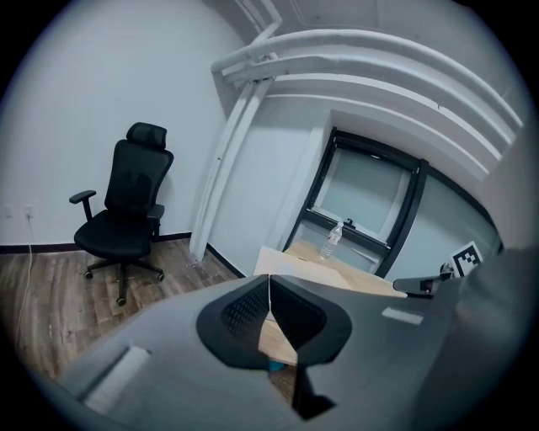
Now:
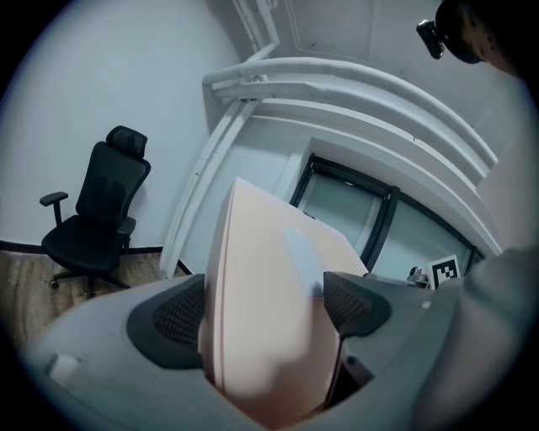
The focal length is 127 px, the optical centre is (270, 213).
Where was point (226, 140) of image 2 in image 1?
[244, 122]
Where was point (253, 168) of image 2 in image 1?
[273, 147]
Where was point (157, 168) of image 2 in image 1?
[179, 157]
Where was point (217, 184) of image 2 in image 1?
[239, 167]
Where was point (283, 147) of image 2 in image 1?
[302, 123]
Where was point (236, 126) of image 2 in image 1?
[252, 108]
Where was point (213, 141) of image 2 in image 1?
[231, 125]
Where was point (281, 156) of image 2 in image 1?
[301, 133]
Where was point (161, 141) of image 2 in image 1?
[179, 131]
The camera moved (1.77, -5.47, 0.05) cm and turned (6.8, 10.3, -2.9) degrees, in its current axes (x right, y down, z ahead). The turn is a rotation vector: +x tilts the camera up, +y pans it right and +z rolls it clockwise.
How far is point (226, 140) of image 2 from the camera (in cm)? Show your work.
In image 1: (244, 122)
Lens distortion: too large to triangulate
Depth ≈ 101.2 cm
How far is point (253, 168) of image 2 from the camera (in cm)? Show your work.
In image 1: (273, 147)
Lens distortion: small
Without the rotation = (273, 147) rotated by (-6.8, -10.3, 2.9) degrees = (253, 164)
Parallax in y = 164 - 168 = -4 px, too small to triangulate
Depth ≈ 114.2 cm
